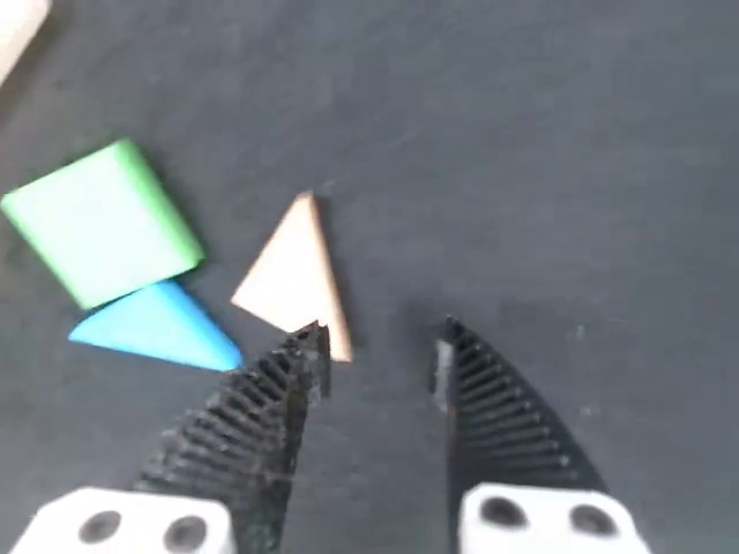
How far off is the spot at pixel 642,24 from whoever took this picture? Use millimeters. Answer: 116mm
Please report the distance between the lens and the spot at pixel 193,493. Use millimeters. Answer: 82mm
Estimate depth: the spot at pixel 386,362. Use millimeters. Answer: 159mm
